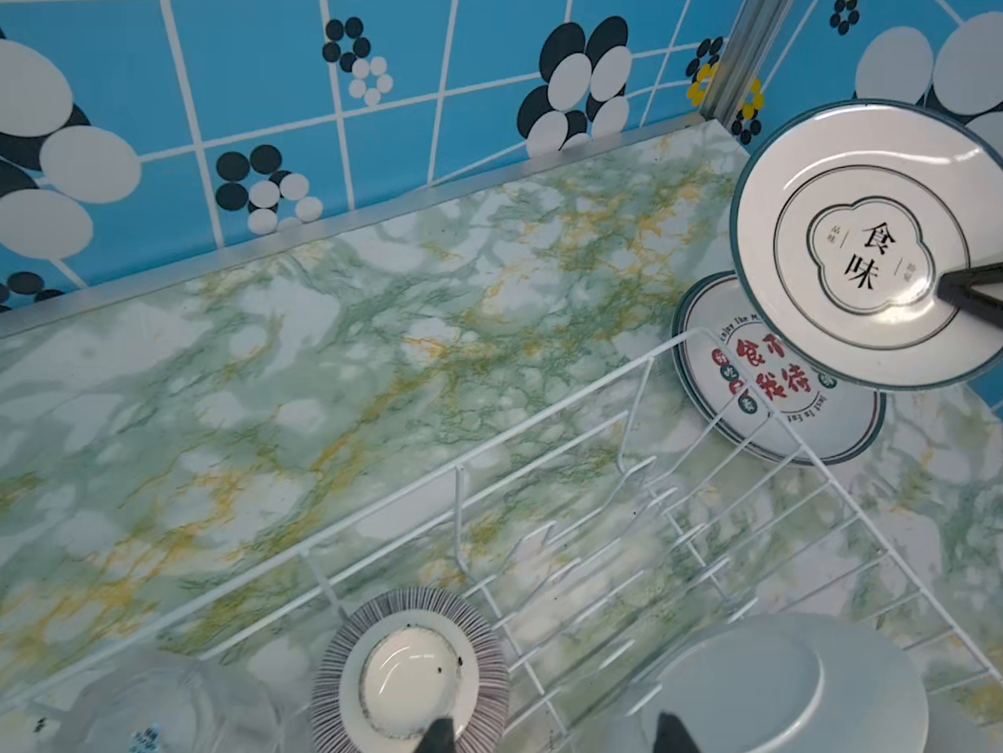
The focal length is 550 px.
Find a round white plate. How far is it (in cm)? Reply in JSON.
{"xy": [880, 201], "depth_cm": 33.7}
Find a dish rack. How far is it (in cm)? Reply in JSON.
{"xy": [608, 523], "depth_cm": 42.6}
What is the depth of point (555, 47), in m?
0.539
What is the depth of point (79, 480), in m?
0.359
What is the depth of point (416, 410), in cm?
43.3
